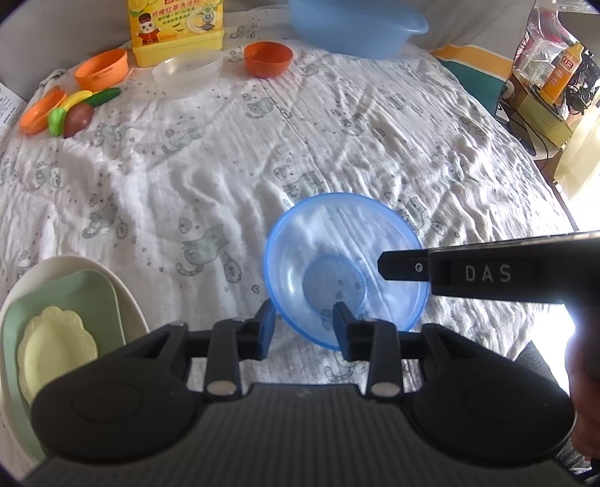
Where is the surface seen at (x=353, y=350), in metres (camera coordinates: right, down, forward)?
(0.019, 0.041, 0.097)

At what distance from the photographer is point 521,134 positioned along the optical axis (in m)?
0.482

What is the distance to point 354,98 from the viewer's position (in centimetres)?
32.6

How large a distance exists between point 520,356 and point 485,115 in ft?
1.323

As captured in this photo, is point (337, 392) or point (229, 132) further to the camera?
point (229, 132)

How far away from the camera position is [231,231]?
0.210 meters

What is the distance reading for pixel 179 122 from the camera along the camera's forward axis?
26.5cm

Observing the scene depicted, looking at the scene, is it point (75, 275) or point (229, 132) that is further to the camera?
point (229, 132)

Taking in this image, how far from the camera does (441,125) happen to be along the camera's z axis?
12.96 inches

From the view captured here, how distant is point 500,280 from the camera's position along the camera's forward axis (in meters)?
0.077

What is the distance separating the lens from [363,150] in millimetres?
278

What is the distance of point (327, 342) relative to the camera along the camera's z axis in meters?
0.151

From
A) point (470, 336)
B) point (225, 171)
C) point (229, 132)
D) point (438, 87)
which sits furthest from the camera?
point (438, 87)

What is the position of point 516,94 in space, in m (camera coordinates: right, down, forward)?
(0.576, -0.392, 0.506)

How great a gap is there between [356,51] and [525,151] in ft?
1.115

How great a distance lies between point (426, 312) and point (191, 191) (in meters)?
0.218

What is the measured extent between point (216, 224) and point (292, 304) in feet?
0.291
